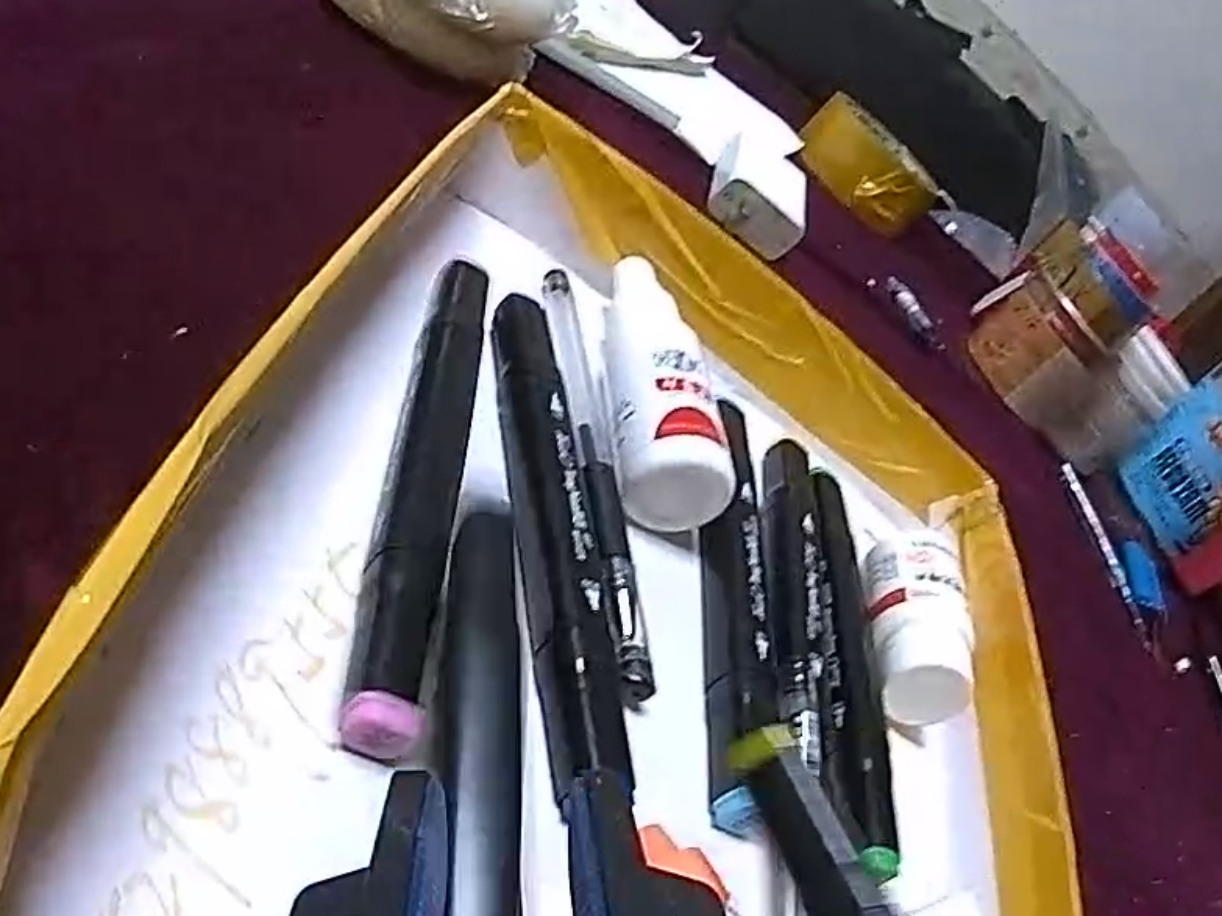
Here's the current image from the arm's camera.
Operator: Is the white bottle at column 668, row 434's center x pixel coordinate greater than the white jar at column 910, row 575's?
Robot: No
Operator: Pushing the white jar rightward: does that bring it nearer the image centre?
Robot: No
